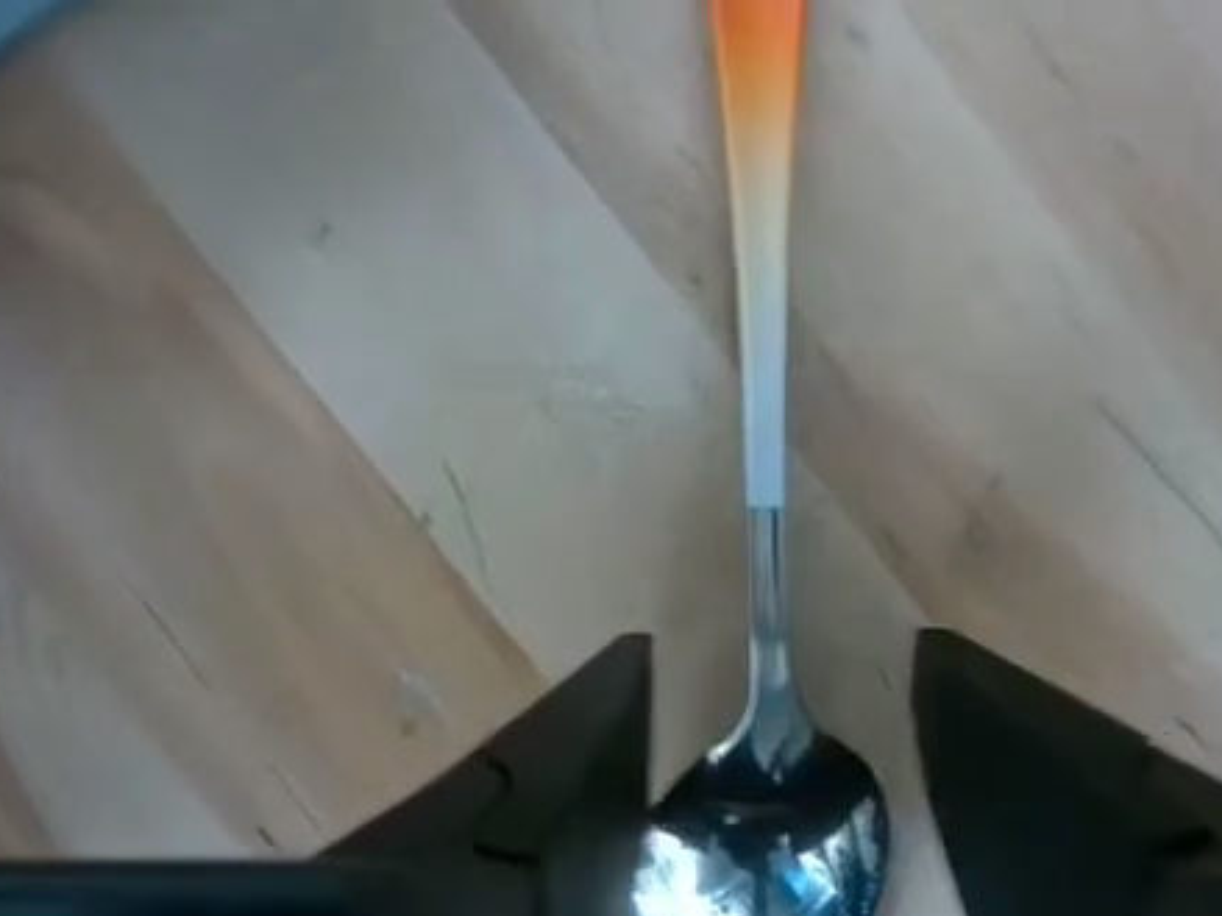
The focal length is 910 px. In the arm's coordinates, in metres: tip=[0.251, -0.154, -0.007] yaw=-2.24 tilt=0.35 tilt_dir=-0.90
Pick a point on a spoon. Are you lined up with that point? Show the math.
Spoon: pixel (764, 558)
Spot straight below the gripper: (779, 659)
Error right in the image ≈ -0.001 m
Error up in the image ≈ 0.013 m
Image right, in the arm's axes = (cos(yaw), sin(yaw)) = (cos(-2.24), sin(-2.24)) = (-0.620, -0.784)
Image up, in the arm's axes = (-sin(yaw), cos(yaw)) = (0.784, -0.620)
Move = error right · image right + error up · image up = -0.001 · (-0.620, -0.784) + 0.013 · (0.784, -0.620) = (0.011, -0.007) m
Goal = tip + move = (0.251, -0.154) + (0.011, -0.007) = (0.262, -0.161) m
Length of the move = √(0.011² + (-0.007)²) = 0.013 m
Lined up (within 0.02 m)? 0.013 < 0.02, so yes
